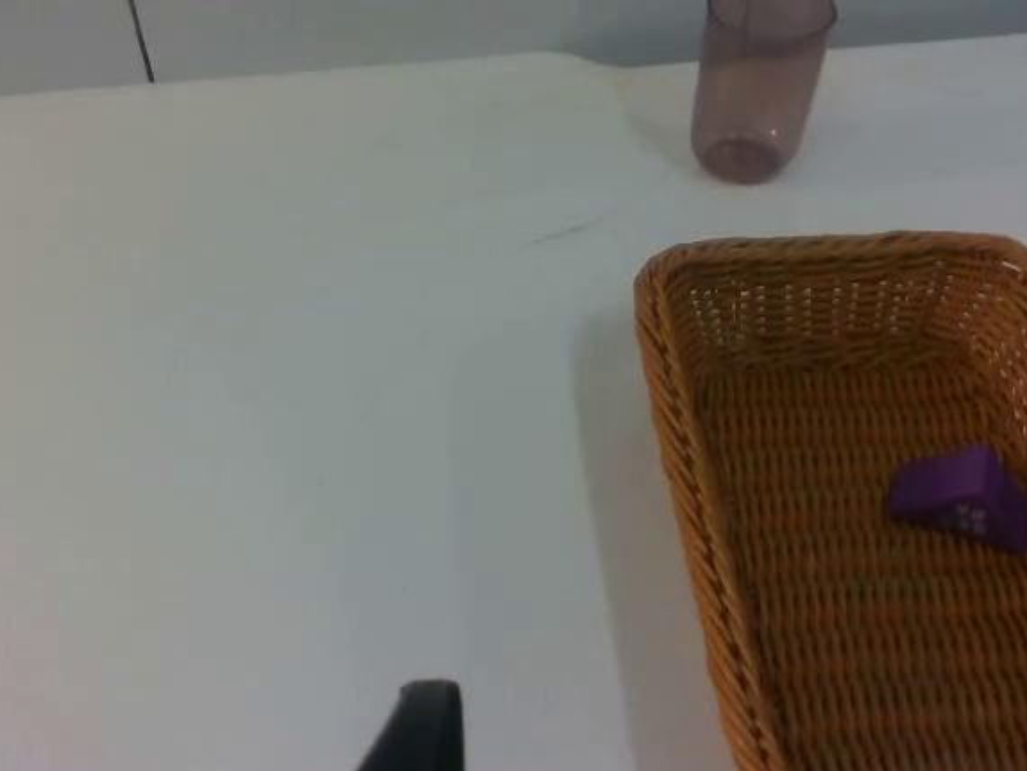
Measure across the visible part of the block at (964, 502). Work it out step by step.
Real size ≈ 4.0 cm
Edges: (955, 534), (981, 444)
Apparent size = sqrt((981 - 955)^2 + (534 - 444)^2) = 94 px
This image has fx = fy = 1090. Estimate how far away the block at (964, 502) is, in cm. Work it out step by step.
Depth = focal length * real size / apparent size = 1090 * 4.0 / 94 = 46.4 cm
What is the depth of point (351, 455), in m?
0.530
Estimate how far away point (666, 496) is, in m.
0.513
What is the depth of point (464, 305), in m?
0.603
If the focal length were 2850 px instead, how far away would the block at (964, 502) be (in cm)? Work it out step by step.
Depth = focal length * real size / apparent size = 2850 * 4.0 / 94 = 121.3 cm
